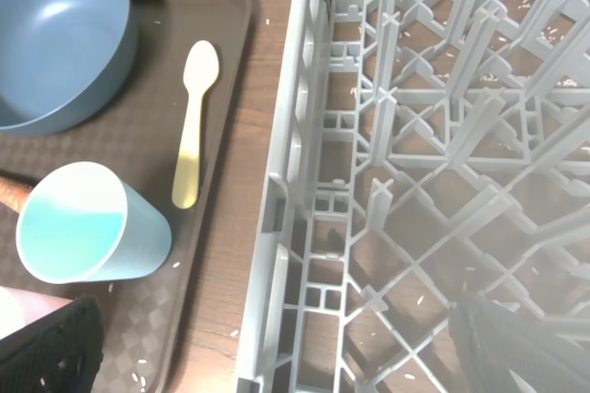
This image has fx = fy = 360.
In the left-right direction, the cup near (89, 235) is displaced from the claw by 13.5cm left.
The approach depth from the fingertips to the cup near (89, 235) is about 15.2cm.
